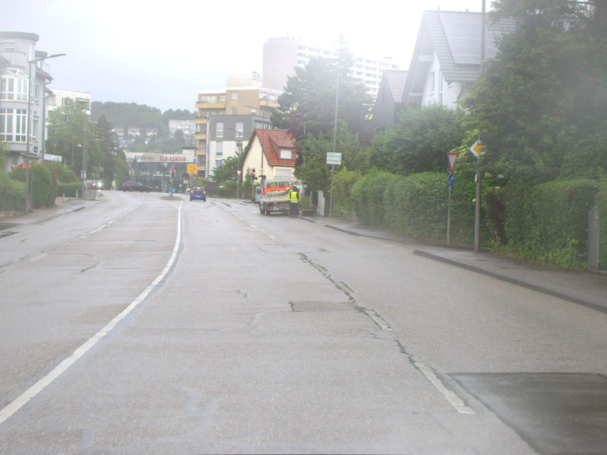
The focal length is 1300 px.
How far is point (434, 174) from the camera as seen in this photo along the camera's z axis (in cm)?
4671

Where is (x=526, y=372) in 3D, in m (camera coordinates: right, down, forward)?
(2.00, 1.30, 11.71)

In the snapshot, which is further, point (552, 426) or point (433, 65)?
point (433, 65)

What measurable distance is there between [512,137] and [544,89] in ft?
5.88

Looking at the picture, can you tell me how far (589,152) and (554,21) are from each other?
5.01 m

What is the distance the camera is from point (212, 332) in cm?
1489

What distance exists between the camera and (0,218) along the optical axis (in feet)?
190

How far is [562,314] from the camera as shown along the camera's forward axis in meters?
17.4

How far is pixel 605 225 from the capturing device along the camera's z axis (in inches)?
1000

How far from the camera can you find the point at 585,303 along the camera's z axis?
19107mm

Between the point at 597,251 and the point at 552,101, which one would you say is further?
the point at 552,101

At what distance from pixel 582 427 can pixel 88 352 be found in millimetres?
5701

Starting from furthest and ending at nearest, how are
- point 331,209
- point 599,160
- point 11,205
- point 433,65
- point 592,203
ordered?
point 331,209
point 433,65
point 11,205
point 599,160
point 592,203

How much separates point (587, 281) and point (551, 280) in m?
0.63

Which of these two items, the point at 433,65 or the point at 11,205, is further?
the point at 433,65

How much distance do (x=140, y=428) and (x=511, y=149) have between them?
24.8m

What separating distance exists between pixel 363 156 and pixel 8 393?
68021 mm

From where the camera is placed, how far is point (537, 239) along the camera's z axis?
31.0 m

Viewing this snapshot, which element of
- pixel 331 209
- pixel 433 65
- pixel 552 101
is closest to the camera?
pixel 552 101

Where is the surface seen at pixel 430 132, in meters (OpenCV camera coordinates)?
(4.73, -3.52, 48.46)

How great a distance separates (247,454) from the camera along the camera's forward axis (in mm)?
7913

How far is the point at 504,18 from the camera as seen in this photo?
3177cm

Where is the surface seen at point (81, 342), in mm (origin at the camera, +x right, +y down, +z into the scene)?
(-2347, 1213, 13743)
